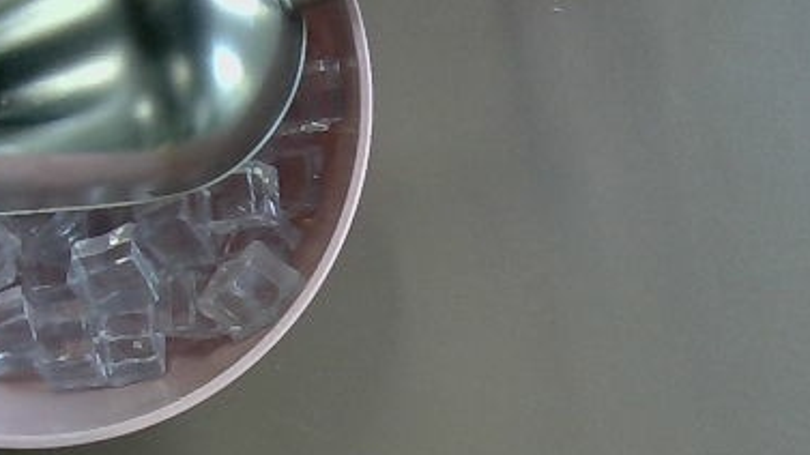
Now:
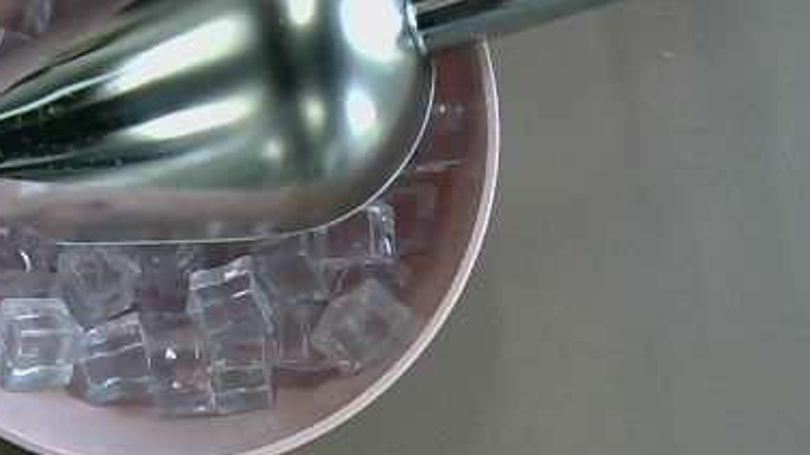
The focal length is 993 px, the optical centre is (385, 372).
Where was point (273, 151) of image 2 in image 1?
[144, 113]
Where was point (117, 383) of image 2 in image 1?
[4, 359]
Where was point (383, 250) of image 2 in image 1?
[267, 211]
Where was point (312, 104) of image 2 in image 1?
[178, 62]
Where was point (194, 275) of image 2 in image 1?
[77, 245]
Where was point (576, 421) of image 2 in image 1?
[480, 380]
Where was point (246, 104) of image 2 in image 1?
[112, 64]
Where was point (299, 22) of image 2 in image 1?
out of view
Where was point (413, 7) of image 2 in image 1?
out of view
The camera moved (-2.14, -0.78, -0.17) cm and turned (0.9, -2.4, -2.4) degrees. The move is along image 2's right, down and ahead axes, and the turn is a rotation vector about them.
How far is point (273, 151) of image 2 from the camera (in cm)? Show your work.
In image 1: (144, 113)
Lens distortion: small
Corrected for the turn = (144, 113) rotated by (-0.9, 2.4, 2.4) degrees = (199, 123)
Parallax in x = 199 − 273 = -74 px
Pixels from centre = 199 − 385 = -186 px
Depth = (focal length × move right − pixels from centre × move ahead) ÷ parallax = (993 × (-2.14) − (-186) × (-0.17)) ÷ (-74) = (-2125.02 − 31.62) ÷ (-74) = -2156.64 ÷ (-74) = 29.1 cm
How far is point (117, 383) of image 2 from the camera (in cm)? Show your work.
In image 1: (4, 359)
Lens distortion: small
Corrected for the turn = (4, 359) rotated by (-0.9, 2.4, 2.4) degrees = (52, 360)
Parallax in x = 52 − 117 = -65 px
Pixels from centre = 52 − 385 = -333 px
Depth = (focal length × move right − pixels from centre × move ahead) ÷ parallax = (993 × (-2.14) − (-333) × (-0.17)) ÷ (-65) = (-2125.02 − 56.61) ÷ (-65) = -2181.63 ÷ (-65) = 33.6 cm
